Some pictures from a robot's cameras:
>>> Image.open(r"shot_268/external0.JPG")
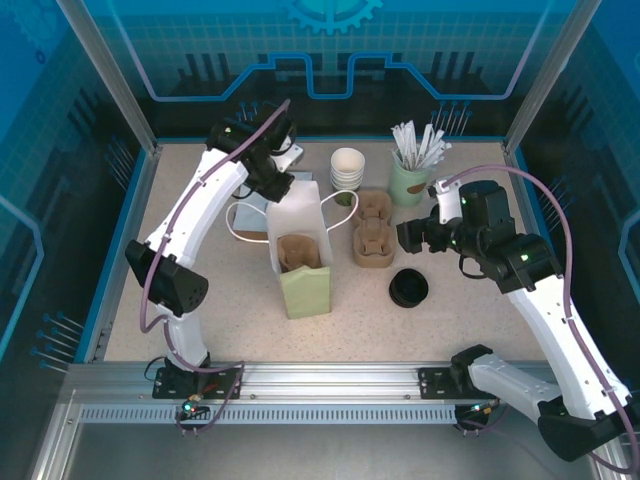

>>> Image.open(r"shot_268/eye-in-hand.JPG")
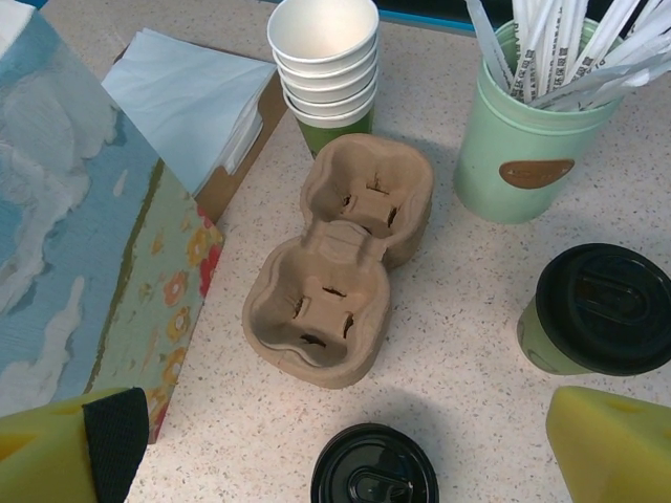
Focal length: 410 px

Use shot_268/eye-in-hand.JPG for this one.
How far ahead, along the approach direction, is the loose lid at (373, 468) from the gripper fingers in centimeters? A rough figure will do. 13
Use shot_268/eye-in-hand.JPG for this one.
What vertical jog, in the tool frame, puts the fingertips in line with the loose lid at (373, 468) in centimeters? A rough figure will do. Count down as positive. +20
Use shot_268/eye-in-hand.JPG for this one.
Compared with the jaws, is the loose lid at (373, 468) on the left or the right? right
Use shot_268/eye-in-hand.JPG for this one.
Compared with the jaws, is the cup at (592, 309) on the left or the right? right
